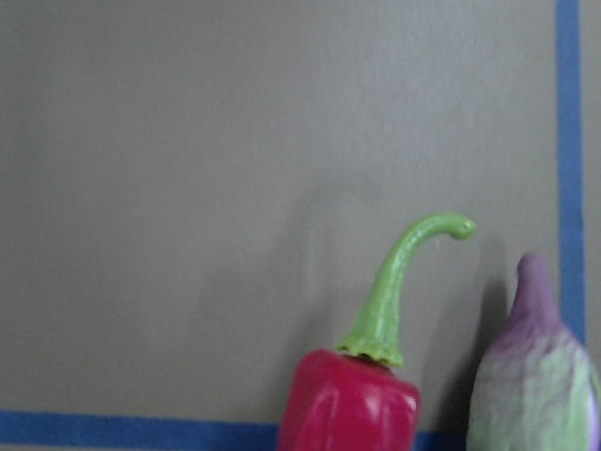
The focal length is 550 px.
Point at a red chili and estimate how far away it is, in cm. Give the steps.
Position in the image: (349, 424)
Edges: (295, 376), (417, 407)
Apparent size = sqrt((417 - 295)^2 + (407 - 376)^2) = 126 px
True size: about 2.9 cm
Depth = focal length * true size / apparent size = 550 * 2.9 / 126 = 12.7 cm
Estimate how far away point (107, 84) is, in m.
0.182
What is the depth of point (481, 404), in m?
0.166
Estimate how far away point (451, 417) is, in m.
0.185
